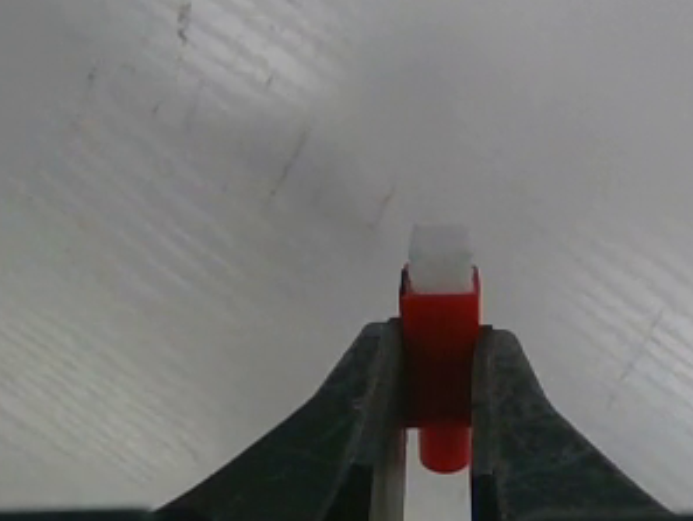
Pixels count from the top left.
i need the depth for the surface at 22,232 around 19.5 centimeters
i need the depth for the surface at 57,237 around 19.5 centimeters
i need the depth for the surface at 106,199 around 19.4 centimeters
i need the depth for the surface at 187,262 around 19.5 centimeters
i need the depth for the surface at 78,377 around 19.9 centimeters
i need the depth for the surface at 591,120 around 19.0 centimeters
